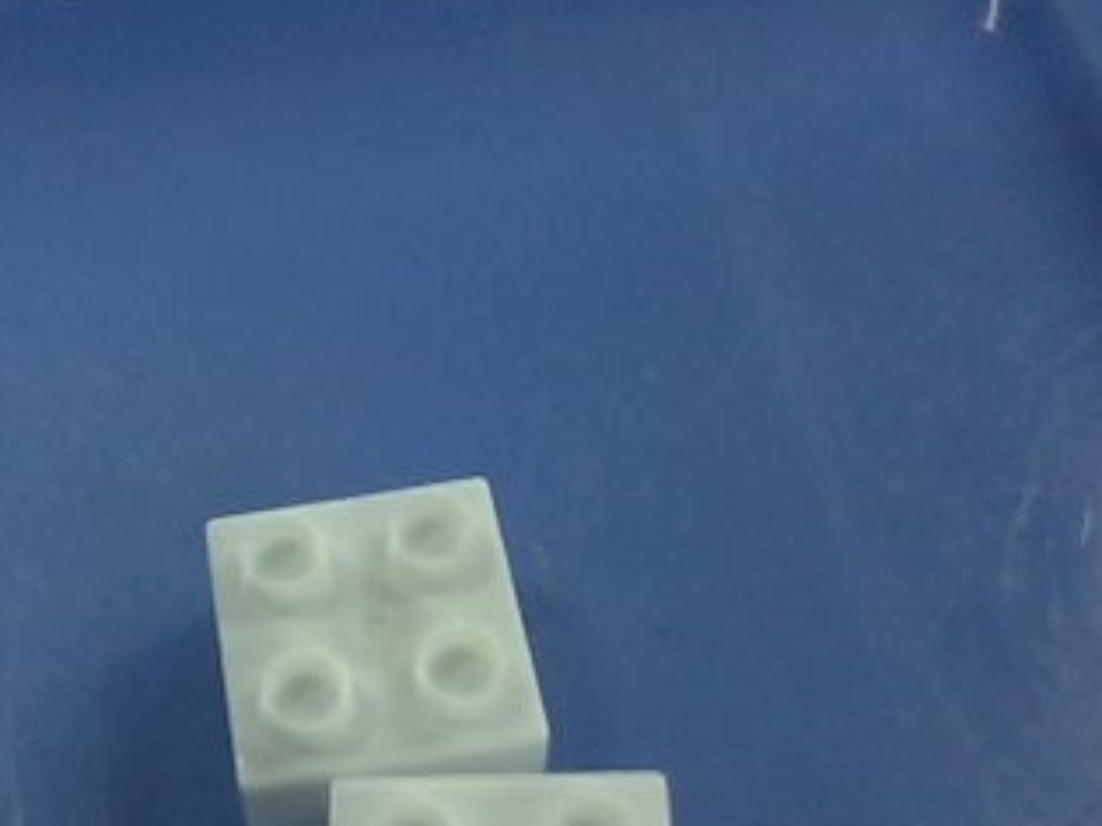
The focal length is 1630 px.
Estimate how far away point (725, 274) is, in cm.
22.6
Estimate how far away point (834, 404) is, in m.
0.21
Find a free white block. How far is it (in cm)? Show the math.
Position in the image: (369, 624)
Edges: (226, 688), (521, 629)
Span in pixels = sqrt((521 - 226)^2 + (688 - 629)^2) = 301 px
Physical span ≈ 3.2 cm
Distance = focal length * physical span / span in pixels = 1630 * 3.2 / 301 = 17.3 cm
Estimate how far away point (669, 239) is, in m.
0.23
